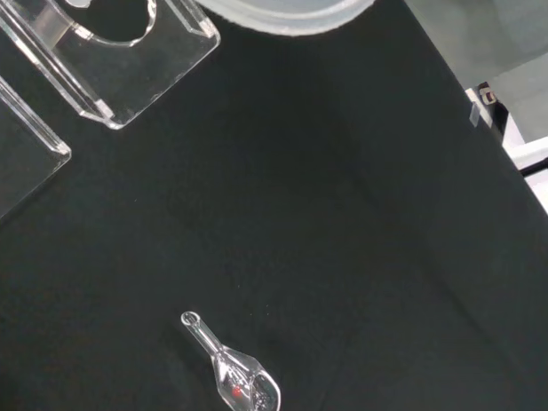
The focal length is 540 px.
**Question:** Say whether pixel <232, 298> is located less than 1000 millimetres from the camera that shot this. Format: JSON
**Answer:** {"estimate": true}

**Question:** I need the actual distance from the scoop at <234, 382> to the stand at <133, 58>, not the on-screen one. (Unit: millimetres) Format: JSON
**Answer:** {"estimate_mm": 273}

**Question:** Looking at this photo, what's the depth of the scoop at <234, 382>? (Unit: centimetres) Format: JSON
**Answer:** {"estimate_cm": 40.6}

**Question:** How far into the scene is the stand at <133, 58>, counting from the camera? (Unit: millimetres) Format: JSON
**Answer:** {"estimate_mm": 210}

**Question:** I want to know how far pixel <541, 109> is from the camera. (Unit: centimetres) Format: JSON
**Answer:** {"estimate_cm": 244.2}

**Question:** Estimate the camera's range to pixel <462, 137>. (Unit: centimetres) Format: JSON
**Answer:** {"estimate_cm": 79.6}

